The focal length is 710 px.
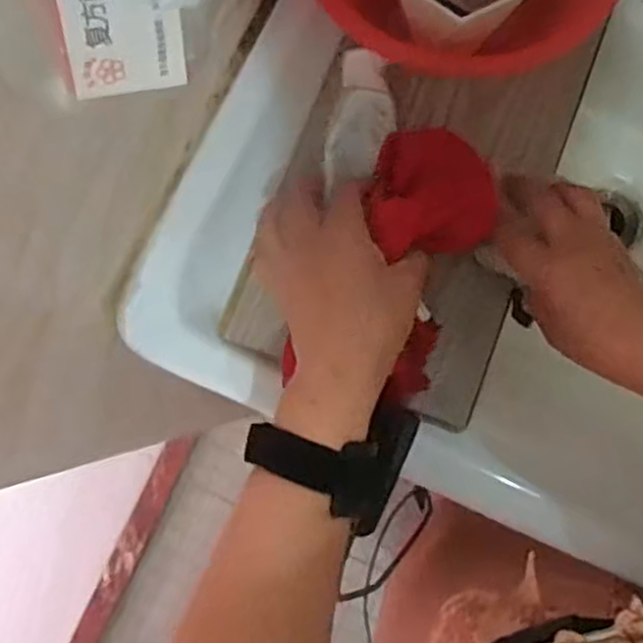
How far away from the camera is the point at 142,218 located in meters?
0.468

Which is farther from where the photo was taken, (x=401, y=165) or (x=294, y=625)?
(x=401, y=165)

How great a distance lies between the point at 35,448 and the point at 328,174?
0.243 m

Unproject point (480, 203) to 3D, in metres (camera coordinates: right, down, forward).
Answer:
(0.097, -0.072, 0.410)

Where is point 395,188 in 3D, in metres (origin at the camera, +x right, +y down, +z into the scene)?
(0.044, -0.078, 0.403)

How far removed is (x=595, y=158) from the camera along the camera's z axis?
1.917 ft

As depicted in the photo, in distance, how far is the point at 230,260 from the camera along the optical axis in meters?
0.500

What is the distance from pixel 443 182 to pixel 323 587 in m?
0.223

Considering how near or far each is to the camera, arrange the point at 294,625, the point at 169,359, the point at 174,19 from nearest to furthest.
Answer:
the point at 174,19 < the point at 294,625 < the point at 169,359

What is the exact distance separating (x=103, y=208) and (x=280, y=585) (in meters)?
0.228

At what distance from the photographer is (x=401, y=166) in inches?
15.92

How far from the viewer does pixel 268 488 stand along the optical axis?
34.3 cm

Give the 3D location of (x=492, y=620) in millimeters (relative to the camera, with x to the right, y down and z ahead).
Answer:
(111, 185, 458)

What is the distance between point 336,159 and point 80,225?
6.04 inches

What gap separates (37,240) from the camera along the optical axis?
385 millimetres

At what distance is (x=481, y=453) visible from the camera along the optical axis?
0.452 metres

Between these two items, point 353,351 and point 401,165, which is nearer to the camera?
point 353,351

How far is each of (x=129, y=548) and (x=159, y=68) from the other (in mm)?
1072

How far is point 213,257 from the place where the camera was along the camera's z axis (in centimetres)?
49.5

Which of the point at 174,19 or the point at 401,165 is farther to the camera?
the point at 401,165

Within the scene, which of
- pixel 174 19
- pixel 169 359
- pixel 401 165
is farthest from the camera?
pixel 169 359

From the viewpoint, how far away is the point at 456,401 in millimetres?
465

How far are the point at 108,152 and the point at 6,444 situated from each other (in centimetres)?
17.8
